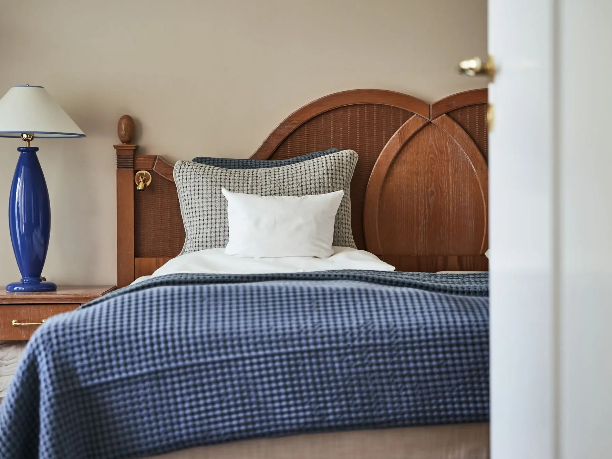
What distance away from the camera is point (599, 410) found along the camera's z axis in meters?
0.63

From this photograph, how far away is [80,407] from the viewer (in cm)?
104

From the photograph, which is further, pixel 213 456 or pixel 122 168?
pixel 122 168

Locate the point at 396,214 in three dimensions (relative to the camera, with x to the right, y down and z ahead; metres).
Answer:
(0.43, -0.07, 2.63)

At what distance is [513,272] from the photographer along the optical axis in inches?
30.9

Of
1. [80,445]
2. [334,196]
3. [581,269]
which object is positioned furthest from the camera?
[334,196]

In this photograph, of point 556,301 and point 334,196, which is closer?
point 556,301

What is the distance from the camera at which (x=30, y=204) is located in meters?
2.25

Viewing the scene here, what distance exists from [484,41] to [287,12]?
0.96m

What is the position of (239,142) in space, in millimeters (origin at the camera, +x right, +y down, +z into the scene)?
(-316, -414, 2638)

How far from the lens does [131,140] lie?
2571 mm

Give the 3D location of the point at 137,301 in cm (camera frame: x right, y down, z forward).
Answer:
(-35, 15, 116)

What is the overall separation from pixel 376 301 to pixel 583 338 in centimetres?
56

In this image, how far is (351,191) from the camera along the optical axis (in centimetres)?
262

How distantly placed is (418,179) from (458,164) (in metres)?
0.20

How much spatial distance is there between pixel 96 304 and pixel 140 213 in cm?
140

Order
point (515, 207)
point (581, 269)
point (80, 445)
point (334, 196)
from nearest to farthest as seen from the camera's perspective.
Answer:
point (581, 269)
point (515, 207)
point (80, 445)
point (334, 196)

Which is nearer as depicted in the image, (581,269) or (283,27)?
(581,269)

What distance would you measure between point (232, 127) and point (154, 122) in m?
0.36

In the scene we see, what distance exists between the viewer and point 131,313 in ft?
3.68

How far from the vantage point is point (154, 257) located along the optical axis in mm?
2584

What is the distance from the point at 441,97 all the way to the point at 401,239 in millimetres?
713

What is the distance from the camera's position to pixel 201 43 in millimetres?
2616
